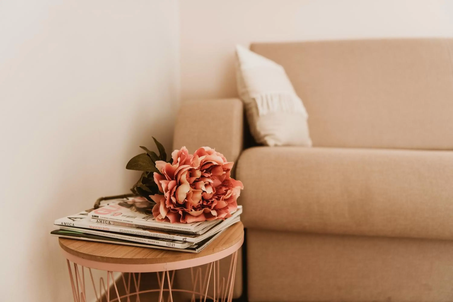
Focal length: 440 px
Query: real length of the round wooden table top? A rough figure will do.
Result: Looks like 296mm.
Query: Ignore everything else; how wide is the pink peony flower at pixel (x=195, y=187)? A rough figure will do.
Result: Probably around 138mm.
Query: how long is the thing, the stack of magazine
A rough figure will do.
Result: I'd guess 327mm.
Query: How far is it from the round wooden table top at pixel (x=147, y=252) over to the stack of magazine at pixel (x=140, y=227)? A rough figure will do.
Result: Around 60mm, point to point.
